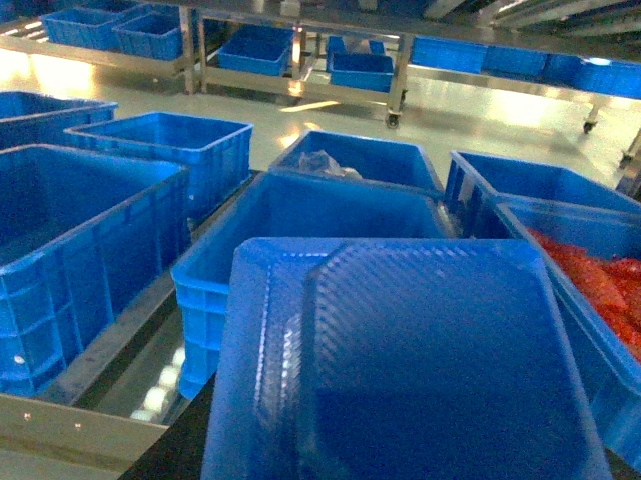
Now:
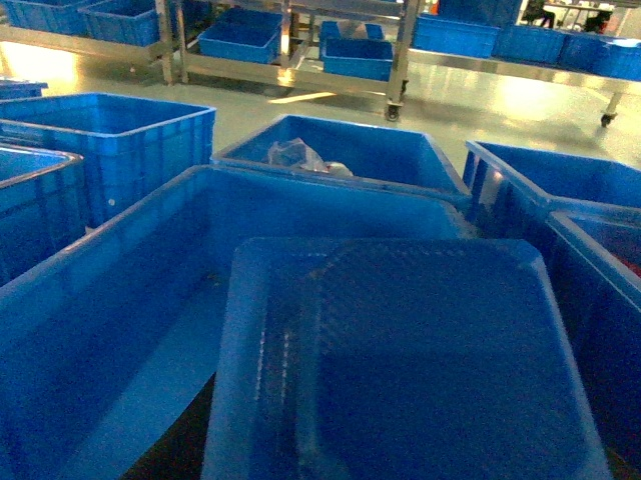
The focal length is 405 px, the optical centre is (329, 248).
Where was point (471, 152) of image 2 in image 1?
[453, 161]
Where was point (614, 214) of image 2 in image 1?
[540, 205]
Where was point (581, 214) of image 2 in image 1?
[517, 205]
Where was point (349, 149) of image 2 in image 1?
[358, 158]
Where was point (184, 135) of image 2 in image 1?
[234, 147]
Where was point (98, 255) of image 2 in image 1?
[232, 222]
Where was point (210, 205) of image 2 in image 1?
[270, 198]
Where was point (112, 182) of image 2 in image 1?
[193, 183]
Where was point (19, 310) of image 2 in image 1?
[213, 244]
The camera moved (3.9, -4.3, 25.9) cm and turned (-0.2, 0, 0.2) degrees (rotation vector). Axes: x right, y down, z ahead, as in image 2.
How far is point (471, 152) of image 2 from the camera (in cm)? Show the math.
In image 1: (453, 161)
Lens distortion: small
With the camera's turn undone = (453, 161) rotated by (0.2, 0, -0.2) degrees = (453, 159)
Parallax in x = 453 - 471 = -18 px
Pixels from centre = 453 - 329 = 124 px
Depth = (focal length * move right - pixels from centre * move ahead) / parallax = (405 * 3.9 - 124 * 25.9) / (-18) = (1579.5 - 3211.6) / (-18) = -1632.1 / (-18) = 90.7 cm
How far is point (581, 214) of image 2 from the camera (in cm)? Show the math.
In image 1: (517, 205)
Lens distortion: small
With the camera's turn undone = (517, 205) rotated by (0.2, 0, -0.2) degrees = (517, 203)
Parallax in x = 517 - 581 = -64 px
Pixels from centre = 517 - 329 = 188 px
Depth = (focal length * move right - pixels from centre * move ahead) / parallax = (405 * 3.9 - 188 * 25.9) / (-64) = (1579.5 - 4869.2) / (-64) = -3289.7 / (-64) = 51.4 cm
